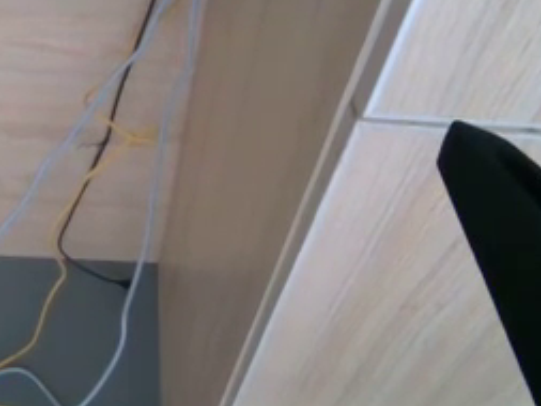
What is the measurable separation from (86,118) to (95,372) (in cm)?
41.3

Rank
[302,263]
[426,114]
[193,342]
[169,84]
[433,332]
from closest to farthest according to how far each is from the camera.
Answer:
[426,114] < [302,263] < [433,332] < [193,342] < [169,84]

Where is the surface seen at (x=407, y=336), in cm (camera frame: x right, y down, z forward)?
(9.6, 9.8, 56.3)

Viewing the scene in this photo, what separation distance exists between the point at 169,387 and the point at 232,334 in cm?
42.9

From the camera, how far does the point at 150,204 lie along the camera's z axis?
3.799 ft

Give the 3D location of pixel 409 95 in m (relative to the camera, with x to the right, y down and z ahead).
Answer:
(0.067, -0.053, 0.378)

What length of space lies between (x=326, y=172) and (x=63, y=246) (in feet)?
2.943

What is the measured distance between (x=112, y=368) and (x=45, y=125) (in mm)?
410

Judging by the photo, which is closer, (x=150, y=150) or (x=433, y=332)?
(x=433, y=332)

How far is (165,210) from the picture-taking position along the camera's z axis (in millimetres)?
1171

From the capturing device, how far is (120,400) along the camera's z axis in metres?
1.123

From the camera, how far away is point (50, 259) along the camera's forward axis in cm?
123.7

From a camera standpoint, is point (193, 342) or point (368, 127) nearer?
point (368, 127)

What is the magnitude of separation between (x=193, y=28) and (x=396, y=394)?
0.497 m

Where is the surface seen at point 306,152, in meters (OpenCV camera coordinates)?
(0.021, -0.030, 0.452)

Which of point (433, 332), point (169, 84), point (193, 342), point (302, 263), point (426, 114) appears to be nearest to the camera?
point (426, 114)

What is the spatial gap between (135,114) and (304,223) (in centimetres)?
60.7

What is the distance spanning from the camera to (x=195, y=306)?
2.719 feet

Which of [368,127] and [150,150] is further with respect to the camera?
[150,150]

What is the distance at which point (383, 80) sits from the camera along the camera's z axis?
369 millimetres

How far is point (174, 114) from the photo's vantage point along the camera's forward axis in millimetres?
1019

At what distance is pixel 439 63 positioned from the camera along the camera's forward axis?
0.366m

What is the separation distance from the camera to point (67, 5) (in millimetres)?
868
